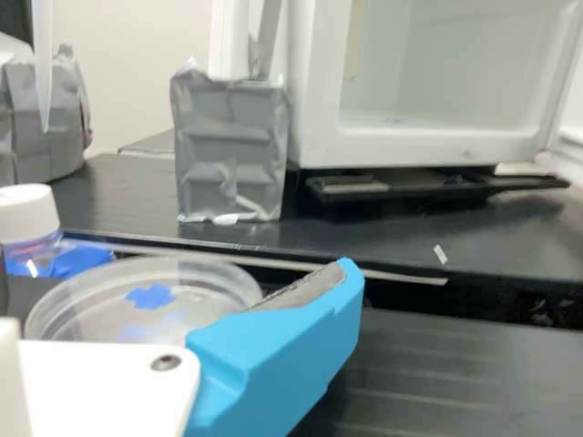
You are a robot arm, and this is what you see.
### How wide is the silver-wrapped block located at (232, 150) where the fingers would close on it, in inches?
3.5

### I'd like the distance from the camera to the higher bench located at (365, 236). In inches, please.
12.9

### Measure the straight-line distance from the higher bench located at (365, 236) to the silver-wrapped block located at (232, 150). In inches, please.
5.1

